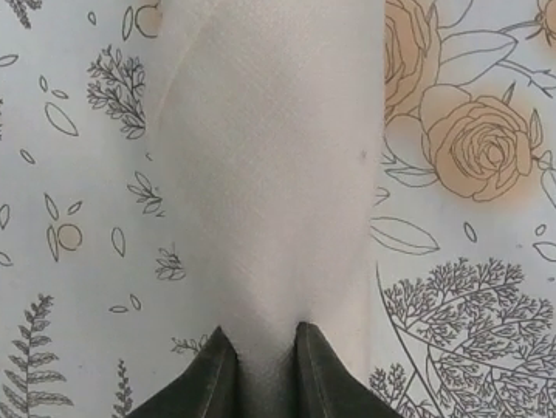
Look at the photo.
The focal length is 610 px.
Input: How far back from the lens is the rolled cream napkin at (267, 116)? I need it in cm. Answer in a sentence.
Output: The rolled cream napkin at (267, 116) lies at roughly 12.4 centimetres from the camera.
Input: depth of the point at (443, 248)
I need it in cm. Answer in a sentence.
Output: The point at (443, 248) appears at a camera distance of 16.6 centimetres.
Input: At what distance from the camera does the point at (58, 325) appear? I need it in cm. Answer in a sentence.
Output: The camera is separated from the point at (58, 325) by 17.4 centimetres.
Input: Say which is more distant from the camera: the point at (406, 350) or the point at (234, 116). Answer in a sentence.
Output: Of the point at (406, 350) and the point at (234, 116), the one farther from the camera is the point at (406, 350).
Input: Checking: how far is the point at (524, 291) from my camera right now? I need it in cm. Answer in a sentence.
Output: The point at (524, 291) lies at roughly 16.6 centimetres from the camera.
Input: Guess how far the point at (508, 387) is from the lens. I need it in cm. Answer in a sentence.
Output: The image puts the point at (508, 387) at a depth of 17.0 centimetres.
